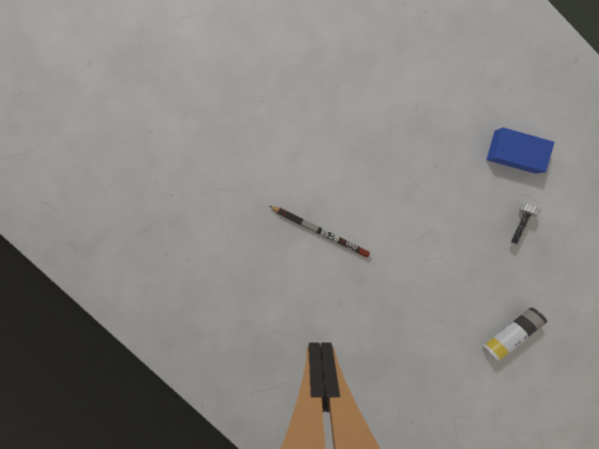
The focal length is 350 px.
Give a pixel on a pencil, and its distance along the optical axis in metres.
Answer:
(321,231), 0.380 metres

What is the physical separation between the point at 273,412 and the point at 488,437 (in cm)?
25.0

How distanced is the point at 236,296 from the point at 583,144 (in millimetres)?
424

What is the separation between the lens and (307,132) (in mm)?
382

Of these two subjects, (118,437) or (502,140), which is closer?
(502,140)

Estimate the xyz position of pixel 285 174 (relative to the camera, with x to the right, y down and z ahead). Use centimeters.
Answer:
(-1.5, -5.5, 38.3)

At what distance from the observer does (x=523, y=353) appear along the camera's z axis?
401 millimetres

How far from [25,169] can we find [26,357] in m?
0.224

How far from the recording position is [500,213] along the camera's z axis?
39.2 cm

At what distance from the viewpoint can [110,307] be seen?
0.385 m

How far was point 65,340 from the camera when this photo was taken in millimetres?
483

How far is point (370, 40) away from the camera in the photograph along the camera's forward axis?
379mm

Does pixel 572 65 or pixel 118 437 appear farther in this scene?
pixel 118 437

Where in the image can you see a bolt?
(524,221)

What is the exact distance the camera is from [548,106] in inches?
15.28

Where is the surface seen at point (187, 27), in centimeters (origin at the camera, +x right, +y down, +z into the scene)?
(-11.9, -21.0, 37.3)

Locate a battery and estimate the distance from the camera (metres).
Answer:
(515, 334), 0.380 metres

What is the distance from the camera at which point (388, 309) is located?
1.293 ft

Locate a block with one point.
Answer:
[520,151]

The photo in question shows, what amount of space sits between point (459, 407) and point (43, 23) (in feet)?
2.033

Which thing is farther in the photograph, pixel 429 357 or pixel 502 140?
pixel 429 357
